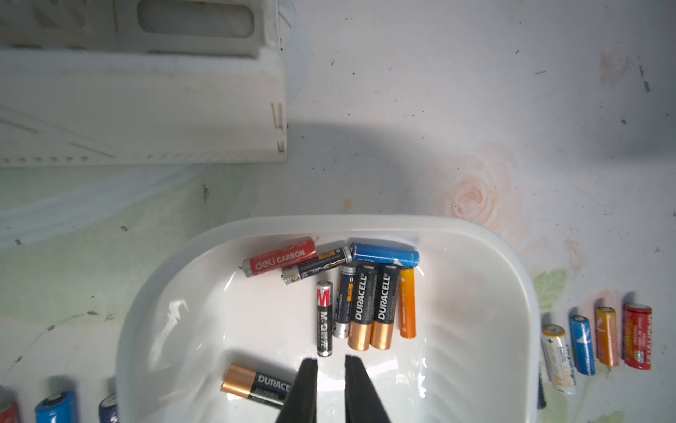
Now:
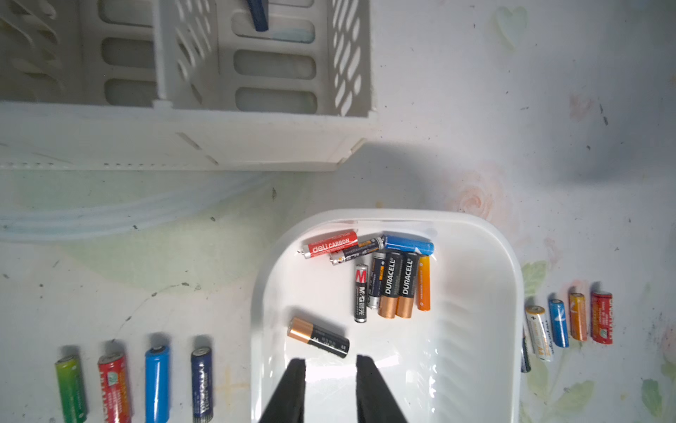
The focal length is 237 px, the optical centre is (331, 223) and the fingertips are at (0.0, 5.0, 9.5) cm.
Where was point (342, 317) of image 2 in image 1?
[300, 350]
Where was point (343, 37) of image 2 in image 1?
out of view
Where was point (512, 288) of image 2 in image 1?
[523, 314]
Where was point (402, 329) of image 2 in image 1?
[378, 364]
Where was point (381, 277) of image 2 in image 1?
[350, 298]
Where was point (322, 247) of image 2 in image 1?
[268, 262]
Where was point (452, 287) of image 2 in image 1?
[444, 308]
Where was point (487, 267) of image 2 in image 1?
[489, 286]
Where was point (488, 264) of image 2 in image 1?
[490, 282]
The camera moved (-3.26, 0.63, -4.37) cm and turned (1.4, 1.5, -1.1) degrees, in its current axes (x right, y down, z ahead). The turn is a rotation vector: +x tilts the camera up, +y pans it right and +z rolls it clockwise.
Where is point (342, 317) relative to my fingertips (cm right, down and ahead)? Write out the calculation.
In image 1: (300, 350)
Lens distortion: small
Without the rotation = (300, 350) rotated by (-1.4, -1.5, 1.1) degrees = (291, 357)
Shift in x = 291 - 342 = -51 px
Pixels from centre = 291 - 331 = -40 px
Depth = (focal length * move right - pixels from centre * move ahead) / shift = (237 * (-3.26) - (-40) * (-4.37)) / (-51) = (-772.62 - 174.8) / (-51) = -947.42 / (-51) = 18.6 cm
Right of the camera: about 0.9 cm
Down from the camera: about 6.9 cm
Offset = (right, down, depth) - fingertips = (0.9, 6.9, 18.6) - (0.0, 5.0, 9.5) = (0.9, 1.9, 9.1) cm
Between the fingers? no
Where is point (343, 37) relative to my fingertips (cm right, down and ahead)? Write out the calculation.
In image 1: out of view, so can't triangulate
Depth by eye: about 13.5 cm
Right of the camera: about 0.7 cm
Down from the camera: about -10.0 cm
Offset = (right, down, depth) - fingertips = (0.7, -10.0, 13.5) - (0.0, 5.0, 9.5) = (0.7, -15.0, 4.0) cm
Between the fingers? no
